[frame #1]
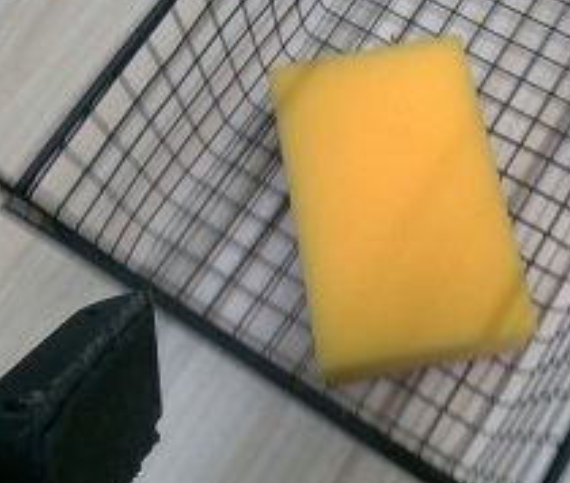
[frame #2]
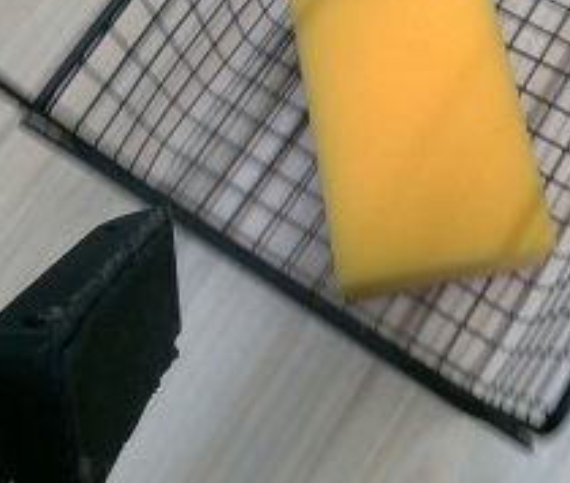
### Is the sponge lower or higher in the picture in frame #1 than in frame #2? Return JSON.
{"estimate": "lower"}

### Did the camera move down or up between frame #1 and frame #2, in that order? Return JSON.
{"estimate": "down"}

